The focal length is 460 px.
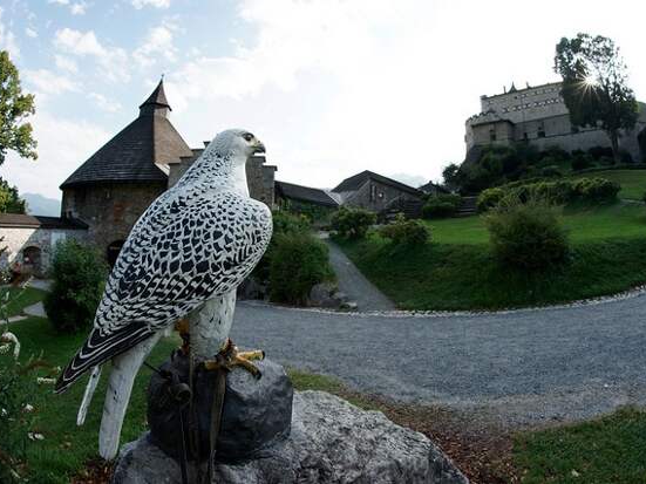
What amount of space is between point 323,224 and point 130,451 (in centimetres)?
2649

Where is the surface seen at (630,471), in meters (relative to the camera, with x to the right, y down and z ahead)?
(2.97, 2.22, 4.40)

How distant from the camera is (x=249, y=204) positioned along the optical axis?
8.95ft

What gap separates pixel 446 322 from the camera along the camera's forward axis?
470 inches

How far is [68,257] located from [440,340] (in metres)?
9.03

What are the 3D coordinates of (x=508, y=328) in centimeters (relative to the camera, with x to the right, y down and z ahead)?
(430, 201, 1060)

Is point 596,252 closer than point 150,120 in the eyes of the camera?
Yes

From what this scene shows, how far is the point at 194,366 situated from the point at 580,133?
54478 millimetres

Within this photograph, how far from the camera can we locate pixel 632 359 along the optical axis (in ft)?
25.3

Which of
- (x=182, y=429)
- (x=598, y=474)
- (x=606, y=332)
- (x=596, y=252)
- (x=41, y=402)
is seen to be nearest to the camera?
(x=182, y=429)

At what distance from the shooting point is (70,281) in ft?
36.6

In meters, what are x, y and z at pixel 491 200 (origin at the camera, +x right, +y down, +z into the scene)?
(9.74, -2.36, 26.35)

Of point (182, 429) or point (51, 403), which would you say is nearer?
point (182, 429)

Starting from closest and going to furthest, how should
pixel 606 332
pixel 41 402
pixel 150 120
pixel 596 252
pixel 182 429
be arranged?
pixel 182 429 → pixel 41 402 → pixel 606 332 → pixel 596 252 → pixel 150 120

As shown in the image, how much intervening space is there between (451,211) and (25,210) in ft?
104

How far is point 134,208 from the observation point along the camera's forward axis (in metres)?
23.3

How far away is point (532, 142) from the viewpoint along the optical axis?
164ft

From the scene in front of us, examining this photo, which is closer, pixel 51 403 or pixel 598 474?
pixel 598 474

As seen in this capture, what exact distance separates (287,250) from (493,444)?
1147 centimetres

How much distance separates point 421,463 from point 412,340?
6714mm

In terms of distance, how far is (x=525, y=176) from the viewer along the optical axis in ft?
123

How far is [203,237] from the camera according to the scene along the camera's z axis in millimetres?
2512

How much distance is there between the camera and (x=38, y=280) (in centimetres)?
2175
